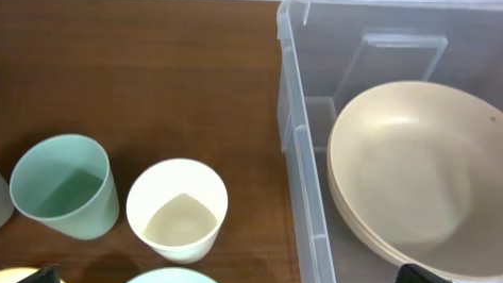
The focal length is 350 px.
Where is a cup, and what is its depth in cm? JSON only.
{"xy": [63, 188], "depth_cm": 33.4}
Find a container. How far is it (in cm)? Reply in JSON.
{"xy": [488, 48], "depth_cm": 36.5}
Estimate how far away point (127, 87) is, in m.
0.44
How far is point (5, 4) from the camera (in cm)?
51.3
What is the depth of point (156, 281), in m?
0.28
